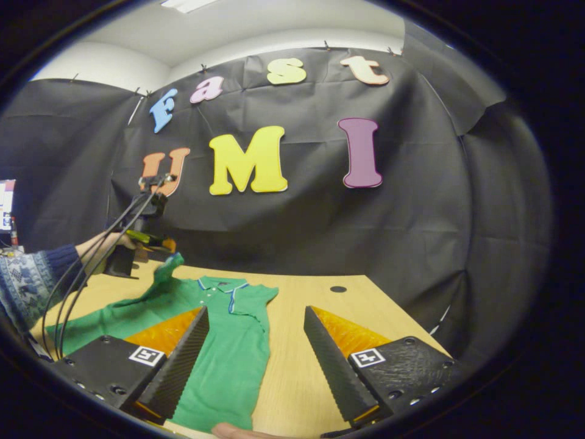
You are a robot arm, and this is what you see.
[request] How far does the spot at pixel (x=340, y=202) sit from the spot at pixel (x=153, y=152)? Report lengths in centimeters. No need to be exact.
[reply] ~102 cm
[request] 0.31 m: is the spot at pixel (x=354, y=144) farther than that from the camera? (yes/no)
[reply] yes
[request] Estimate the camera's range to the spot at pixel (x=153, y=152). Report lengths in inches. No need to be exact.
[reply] About 33 in.
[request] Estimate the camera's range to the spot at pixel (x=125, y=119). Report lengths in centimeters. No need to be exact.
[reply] Maybe 80 cm.
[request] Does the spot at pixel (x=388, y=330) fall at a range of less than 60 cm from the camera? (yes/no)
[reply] yes
